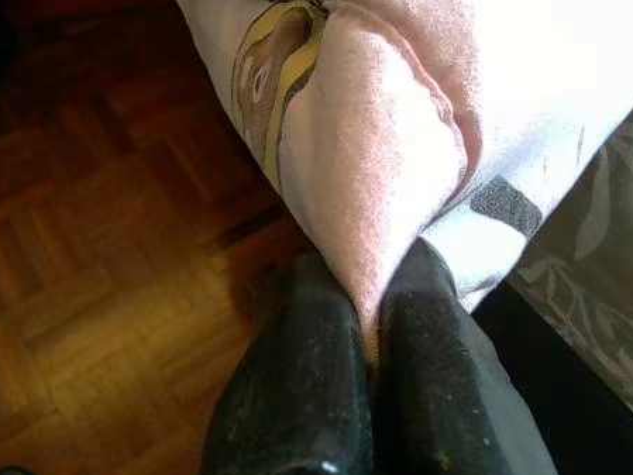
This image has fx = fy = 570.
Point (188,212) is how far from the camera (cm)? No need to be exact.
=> 83 centimeters
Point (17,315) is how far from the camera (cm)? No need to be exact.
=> 75 centimeters
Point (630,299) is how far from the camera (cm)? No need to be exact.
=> 47 centimeters
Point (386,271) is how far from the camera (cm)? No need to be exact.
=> 7 centimeters
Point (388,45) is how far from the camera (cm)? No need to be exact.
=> 8 centimeters
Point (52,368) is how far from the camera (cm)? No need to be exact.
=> 72 centimeters
